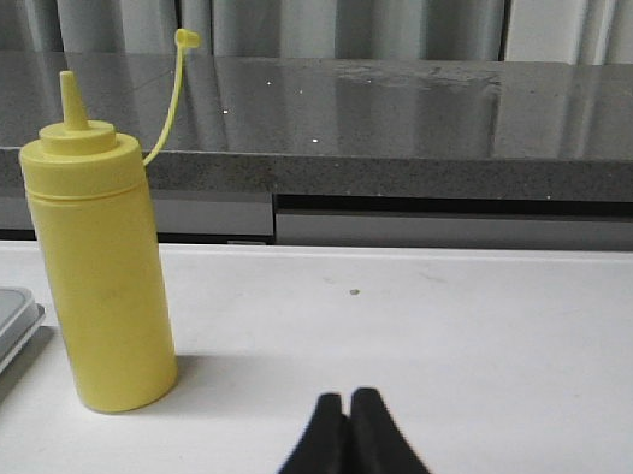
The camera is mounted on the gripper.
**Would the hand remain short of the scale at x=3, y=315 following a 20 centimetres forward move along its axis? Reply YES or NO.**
YES

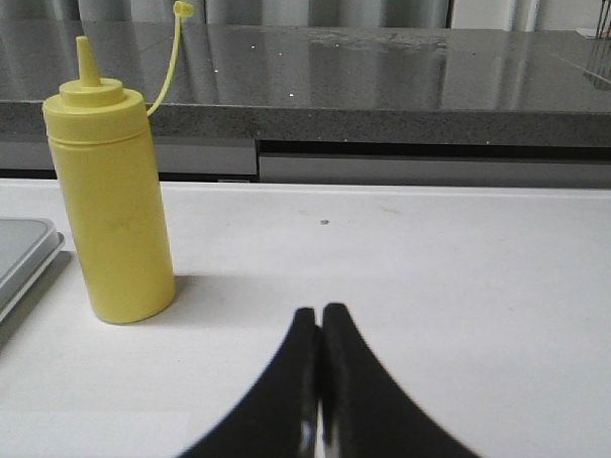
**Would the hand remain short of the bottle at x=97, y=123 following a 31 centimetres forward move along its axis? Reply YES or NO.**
NO

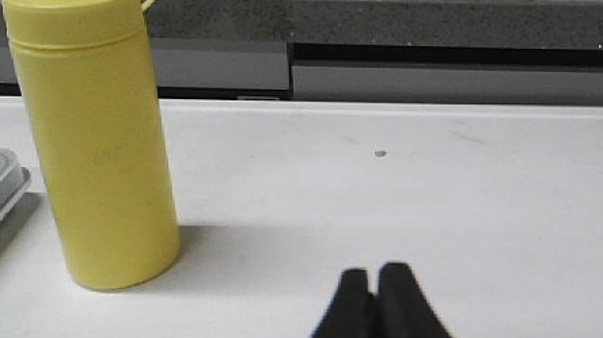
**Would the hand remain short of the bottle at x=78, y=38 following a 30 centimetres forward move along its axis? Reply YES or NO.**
NO

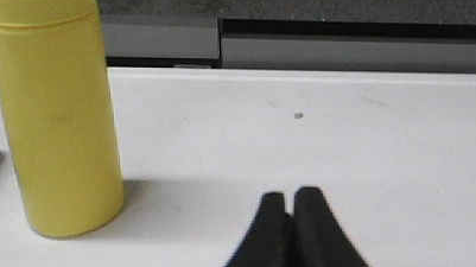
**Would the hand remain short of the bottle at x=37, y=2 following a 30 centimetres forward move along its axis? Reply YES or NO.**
NO

